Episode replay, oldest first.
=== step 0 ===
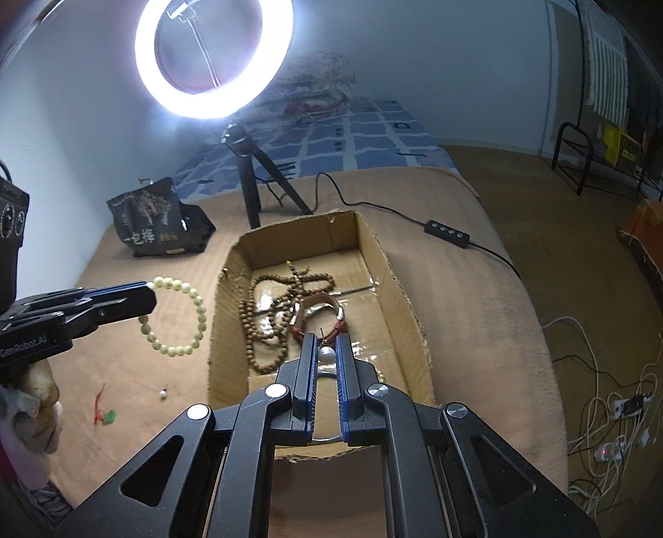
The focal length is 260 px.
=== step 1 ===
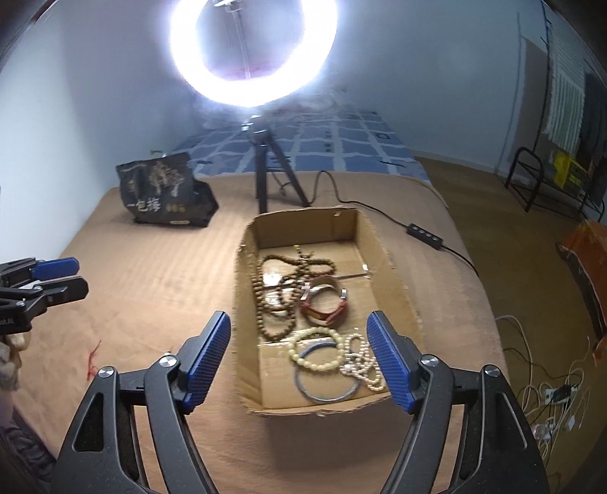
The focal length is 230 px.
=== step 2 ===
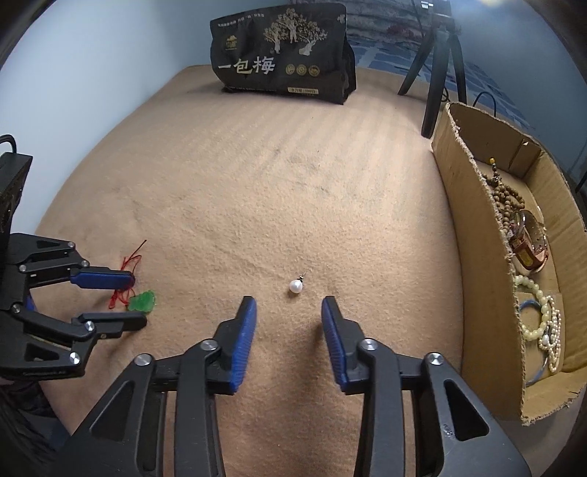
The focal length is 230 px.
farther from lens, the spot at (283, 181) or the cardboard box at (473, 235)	The spot at (283, 181).
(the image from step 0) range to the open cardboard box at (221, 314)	0.242 m.
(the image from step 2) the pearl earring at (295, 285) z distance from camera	0.138 m.
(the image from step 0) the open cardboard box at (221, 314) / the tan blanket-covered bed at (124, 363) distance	0.215 m.
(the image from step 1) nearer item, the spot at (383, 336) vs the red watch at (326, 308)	The spot at (383, 336).
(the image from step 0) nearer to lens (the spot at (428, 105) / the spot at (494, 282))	The spot at (494, 282).
